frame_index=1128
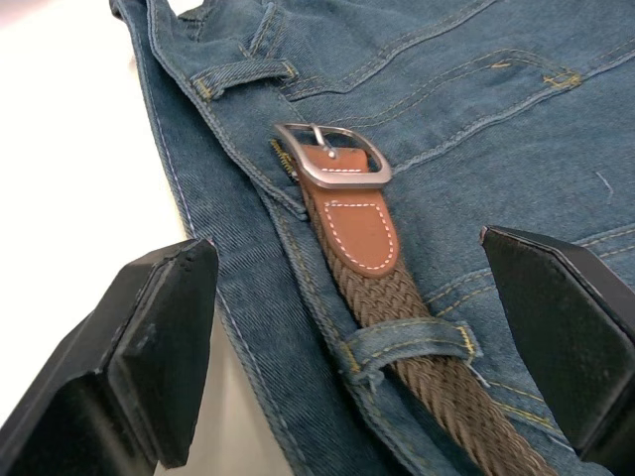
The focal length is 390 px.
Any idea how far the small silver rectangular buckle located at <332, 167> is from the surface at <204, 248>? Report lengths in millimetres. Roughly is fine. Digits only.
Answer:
70
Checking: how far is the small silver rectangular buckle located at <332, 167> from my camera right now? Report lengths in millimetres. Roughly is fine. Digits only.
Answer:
146
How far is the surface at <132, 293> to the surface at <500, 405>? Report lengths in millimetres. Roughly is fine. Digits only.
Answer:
103
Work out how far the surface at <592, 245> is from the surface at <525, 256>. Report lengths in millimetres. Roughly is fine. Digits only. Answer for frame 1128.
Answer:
76
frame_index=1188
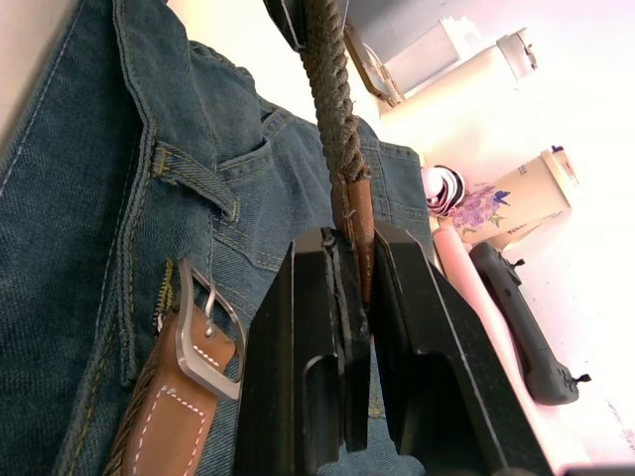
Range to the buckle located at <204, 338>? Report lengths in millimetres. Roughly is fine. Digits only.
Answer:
135
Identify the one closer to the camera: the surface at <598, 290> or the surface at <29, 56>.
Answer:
surface at <29, 56>
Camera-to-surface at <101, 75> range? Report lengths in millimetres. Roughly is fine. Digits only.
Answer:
175
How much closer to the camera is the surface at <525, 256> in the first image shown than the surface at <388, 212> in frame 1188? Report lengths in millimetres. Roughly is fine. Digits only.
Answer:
271
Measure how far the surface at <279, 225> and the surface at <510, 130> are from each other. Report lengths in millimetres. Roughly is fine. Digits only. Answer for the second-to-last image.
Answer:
111
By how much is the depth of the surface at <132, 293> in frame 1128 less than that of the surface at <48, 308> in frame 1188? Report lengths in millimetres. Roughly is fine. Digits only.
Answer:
51
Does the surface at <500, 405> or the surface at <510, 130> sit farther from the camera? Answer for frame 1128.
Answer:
surface at <510, 130>
